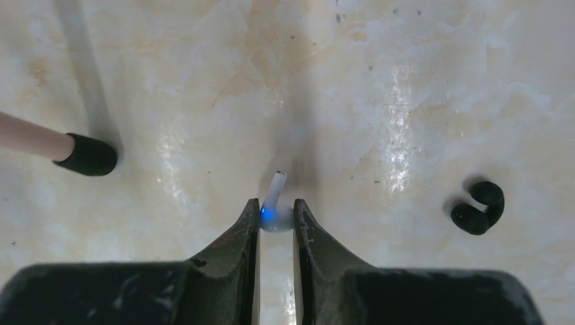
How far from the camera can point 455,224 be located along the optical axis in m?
0.14

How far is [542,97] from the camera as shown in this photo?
0.431ft

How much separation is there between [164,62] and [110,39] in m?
0.03

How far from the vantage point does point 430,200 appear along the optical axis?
0.498ft

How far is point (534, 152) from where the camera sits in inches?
5.46

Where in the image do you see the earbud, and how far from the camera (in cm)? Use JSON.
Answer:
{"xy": [276, 193], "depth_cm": 14.7}

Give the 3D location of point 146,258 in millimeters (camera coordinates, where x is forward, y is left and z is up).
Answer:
(184, 89, -59)

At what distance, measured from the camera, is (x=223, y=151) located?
0.515ft

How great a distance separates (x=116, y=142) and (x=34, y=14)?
73 millimetres

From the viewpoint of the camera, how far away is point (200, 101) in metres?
0.15

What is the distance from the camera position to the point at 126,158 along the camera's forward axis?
0.17 m

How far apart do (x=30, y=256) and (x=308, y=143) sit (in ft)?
0.66

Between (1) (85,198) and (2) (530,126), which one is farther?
(1) (85,198)

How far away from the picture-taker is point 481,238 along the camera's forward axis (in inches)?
6.09

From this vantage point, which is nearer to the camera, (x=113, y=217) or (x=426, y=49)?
(x=426, y=49)

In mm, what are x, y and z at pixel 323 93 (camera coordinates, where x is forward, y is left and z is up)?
(142, -17, 34)

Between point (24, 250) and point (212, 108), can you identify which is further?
point (24, 250)

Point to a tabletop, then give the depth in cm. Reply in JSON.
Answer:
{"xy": [420, 89], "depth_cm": 13.6}

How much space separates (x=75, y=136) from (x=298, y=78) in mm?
112
